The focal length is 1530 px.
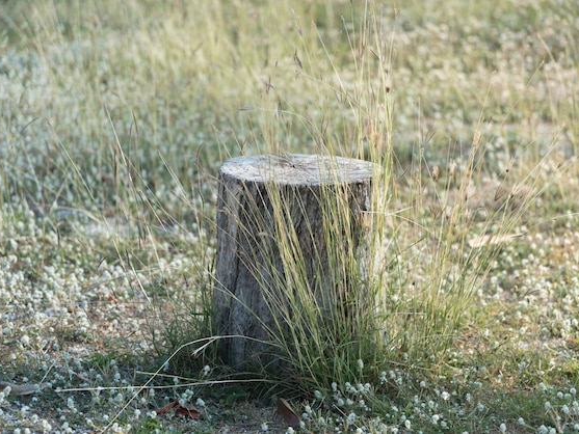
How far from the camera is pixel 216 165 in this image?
41.5 ft

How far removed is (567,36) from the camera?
16.9 meters

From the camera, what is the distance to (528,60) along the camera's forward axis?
649 inches

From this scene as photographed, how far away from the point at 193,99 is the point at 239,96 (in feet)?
1.42

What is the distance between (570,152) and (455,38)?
4717 millimetres

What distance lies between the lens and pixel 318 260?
681 cm

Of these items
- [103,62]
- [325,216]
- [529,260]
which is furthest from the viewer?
[103,62]

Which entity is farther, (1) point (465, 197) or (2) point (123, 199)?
(2) point (123, 199)

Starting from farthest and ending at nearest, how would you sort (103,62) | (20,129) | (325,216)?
(103,62) → (20,129) → (325,216)

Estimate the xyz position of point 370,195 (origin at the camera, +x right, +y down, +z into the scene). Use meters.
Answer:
(0.37, -0.10, 7.01)

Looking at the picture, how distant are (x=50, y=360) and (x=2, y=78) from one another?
7.66 metres

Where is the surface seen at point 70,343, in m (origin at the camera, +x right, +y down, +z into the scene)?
(-1.14, 0.65, 7.94)

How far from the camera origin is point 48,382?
688 cm

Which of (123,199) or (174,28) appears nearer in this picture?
(123,199)

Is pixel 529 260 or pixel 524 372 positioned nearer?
pixel 524 372

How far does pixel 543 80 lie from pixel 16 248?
26.3 feet

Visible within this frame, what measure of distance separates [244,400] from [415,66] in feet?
32.9

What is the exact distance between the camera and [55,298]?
28.1ft

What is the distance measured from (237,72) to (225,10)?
5.20 m

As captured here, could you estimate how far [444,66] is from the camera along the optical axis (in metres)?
16.3

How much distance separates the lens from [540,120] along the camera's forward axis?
14.3 meters

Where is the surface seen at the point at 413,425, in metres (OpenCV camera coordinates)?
(0.52, 0.88, 6.50)

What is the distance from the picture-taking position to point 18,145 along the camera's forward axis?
1202 cm
